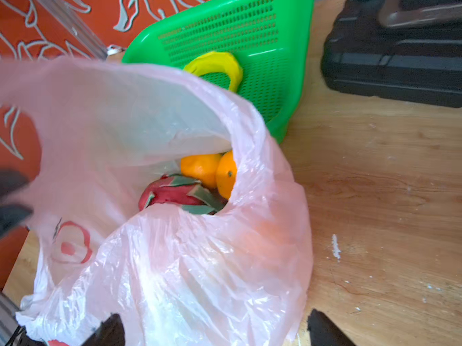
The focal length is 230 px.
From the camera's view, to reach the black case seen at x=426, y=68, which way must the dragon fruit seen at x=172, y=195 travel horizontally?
Right.

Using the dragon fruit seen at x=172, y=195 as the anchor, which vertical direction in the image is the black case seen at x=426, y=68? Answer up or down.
Up.

